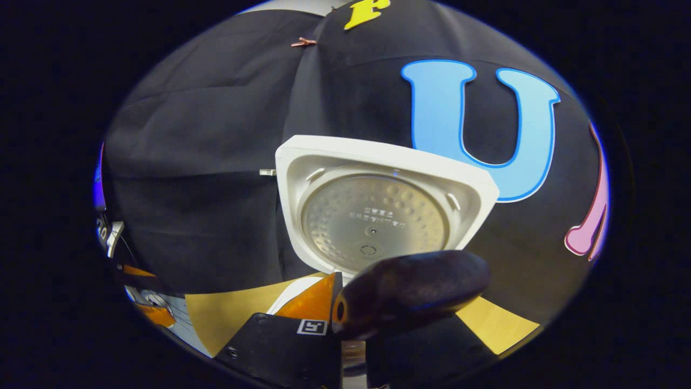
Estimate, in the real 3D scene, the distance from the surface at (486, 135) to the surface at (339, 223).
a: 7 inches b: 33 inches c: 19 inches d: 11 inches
d
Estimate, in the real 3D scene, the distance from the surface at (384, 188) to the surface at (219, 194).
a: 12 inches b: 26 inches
b
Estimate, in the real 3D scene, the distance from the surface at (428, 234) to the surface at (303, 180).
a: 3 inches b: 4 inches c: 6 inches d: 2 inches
c
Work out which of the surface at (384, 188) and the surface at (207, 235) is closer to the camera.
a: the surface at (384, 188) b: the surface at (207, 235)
a
